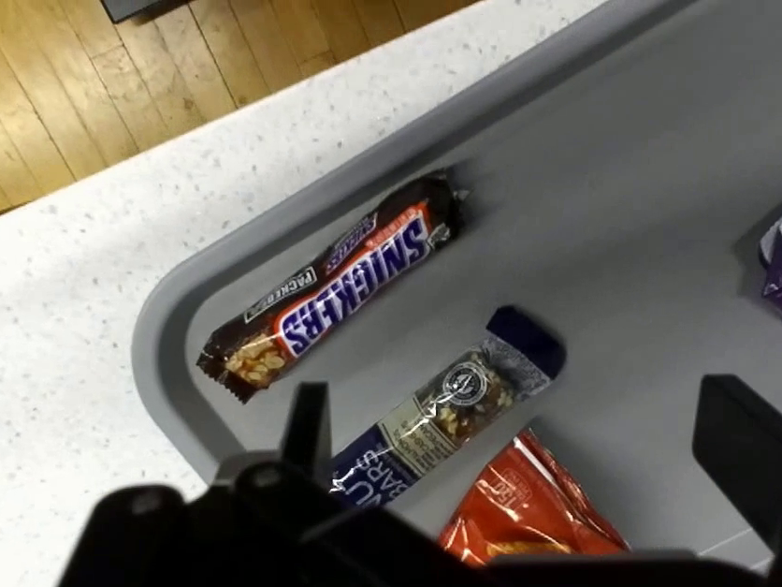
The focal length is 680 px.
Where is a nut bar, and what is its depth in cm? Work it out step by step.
Pixel: (264, 340)
Edge pixels: (214, 379), (455, 192)
Size in pixels = √((455 − 214)² + (379 − 192)²) = 305 px
Real size ≈ 13.2 cm
Distance from the camera = focal length × real size / size in pixels = 680 × 13.2 / 305 = 29.4 cm
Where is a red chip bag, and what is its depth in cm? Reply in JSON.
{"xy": [526, 513], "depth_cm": 33.4}
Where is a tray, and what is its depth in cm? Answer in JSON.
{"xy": [634, 141], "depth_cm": 29.5}
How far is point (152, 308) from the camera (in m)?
0.291
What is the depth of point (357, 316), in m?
0.317
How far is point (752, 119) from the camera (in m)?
0.294
